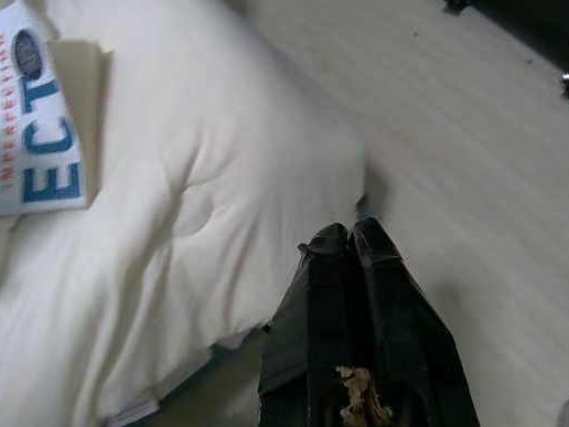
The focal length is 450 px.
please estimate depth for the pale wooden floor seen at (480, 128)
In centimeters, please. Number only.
79.2
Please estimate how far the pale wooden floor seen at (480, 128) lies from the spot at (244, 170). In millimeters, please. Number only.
606
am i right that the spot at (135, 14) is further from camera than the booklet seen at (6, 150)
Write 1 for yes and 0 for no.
1
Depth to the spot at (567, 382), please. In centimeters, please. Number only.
60.4
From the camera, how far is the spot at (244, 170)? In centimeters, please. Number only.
34.1
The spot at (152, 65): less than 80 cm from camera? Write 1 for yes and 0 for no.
1
